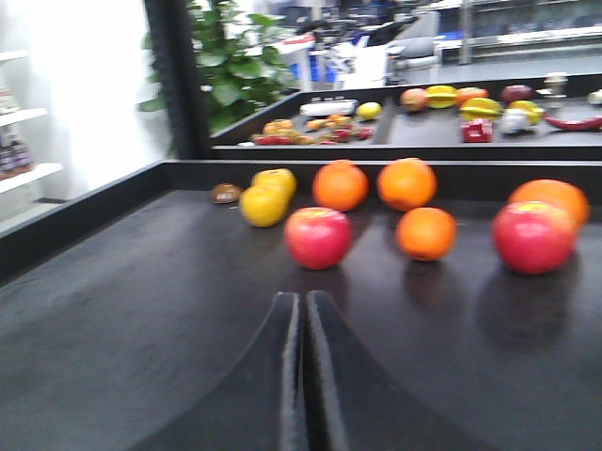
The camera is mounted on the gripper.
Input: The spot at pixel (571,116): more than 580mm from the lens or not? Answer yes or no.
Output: Yes.
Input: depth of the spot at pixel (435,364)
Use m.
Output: Approx. 0.485m.
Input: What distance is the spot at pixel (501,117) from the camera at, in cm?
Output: Approx. 130.2cm.
